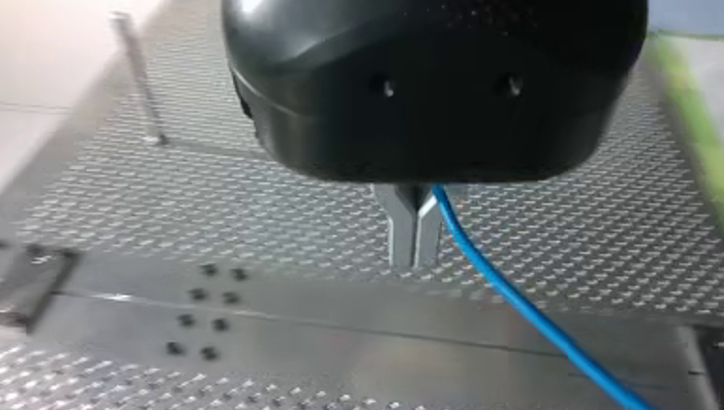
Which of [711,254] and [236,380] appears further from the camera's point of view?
[711,254]

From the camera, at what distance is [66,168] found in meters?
0.657

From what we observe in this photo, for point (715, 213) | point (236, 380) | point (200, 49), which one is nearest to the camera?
point (236, 380)

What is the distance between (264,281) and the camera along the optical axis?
21.31 inches

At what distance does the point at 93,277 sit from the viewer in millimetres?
539

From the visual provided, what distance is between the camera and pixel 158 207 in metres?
0.614

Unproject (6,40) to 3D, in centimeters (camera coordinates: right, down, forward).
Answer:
(-105.4, -48.7, 173.1)

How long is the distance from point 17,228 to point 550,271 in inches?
21.08

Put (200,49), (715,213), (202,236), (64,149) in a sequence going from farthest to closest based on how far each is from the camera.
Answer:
(200,49) > (64,149) > (715,213) > (202,236)

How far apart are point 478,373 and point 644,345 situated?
154 mm

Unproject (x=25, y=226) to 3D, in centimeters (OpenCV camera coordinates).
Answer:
(-34.1, 2.2, 58.6)

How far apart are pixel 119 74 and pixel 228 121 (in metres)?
0.199

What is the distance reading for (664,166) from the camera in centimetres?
69.7

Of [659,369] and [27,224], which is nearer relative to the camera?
[659,369]

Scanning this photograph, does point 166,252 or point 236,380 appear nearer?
point 236,380

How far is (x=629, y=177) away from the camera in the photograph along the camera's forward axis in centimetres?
67.7

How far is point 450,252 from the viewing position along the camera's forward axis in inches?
22.70

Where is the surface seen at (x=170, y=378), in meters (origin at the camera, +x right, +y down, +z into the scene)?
(-0.155, 0.141, 0.463)

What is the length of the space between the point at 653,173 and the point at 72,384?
650mm

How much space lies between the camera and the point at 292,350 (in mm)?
485

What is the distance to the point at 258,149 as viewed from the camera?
69.7cm

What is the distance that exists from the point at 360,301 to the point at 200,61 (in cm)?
50.2

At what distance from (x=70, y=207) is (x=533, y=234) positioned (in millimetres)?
488
